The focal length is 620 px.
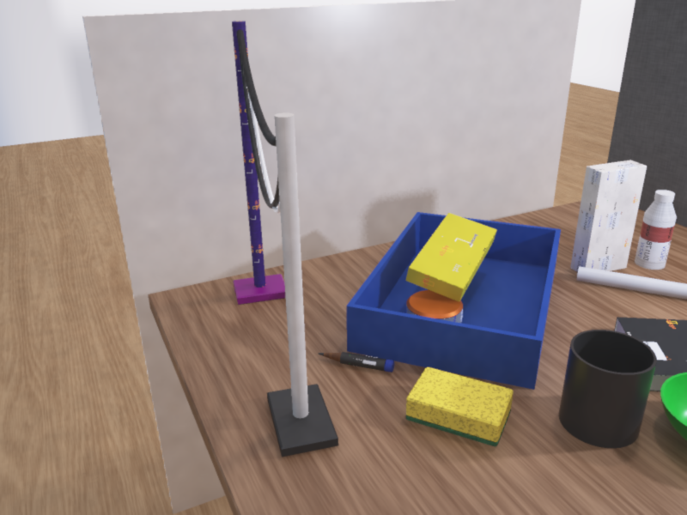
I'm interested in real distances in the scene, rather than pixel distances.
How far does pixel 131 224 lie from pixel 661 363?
0.91 m

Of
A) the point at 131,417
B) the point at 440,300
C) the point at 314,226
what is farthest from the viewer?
the point at 131,417

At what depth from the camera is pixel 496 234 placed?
3.702 feet

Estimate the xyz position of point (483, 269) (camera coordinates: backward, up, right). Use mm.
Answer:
(-1113, -21, 253)

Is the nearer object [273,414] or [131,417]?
[273,414]

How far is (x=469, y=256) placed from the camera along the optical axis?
0.99 metres

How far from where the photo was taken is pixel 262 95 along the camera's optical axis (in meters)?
1.18

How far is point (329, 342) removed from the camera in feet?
2.99

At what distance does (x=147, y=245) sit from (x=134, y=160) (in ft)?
0.55

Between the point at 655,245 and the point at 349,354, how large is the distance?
610 mm

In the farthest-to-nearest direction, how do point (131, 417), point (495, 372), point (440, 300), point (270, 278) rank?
1. point (131, 417)
2. point (270, 278)
3. point (440, 300)
4. point (495, 372)

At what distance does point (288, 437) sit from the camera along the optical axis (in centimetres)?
70.6

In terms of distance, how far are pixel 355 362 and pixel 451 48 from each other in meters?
0.79

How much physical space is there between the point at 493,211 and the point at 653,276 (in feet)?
1.70

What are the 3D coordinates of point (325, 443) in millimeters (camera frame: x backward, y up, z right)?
(-705, -212, -20)

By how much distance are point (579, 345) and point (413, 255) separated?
460 millimetres

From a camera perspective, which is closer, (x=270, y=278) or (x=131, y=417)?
(x=270, y=278)

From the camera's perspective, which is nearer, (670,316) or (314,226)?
(670,316)

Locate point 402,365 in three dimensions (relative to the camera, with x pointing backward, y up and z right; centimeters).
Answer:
(-85.5, -14.9, 8.1)

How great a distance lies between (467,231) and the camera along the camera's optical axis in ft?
3.43

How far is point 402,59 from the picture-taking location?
1278mm

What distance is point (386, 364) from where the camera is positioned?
2.735 feet

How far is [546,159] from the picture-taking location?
1.56 meters
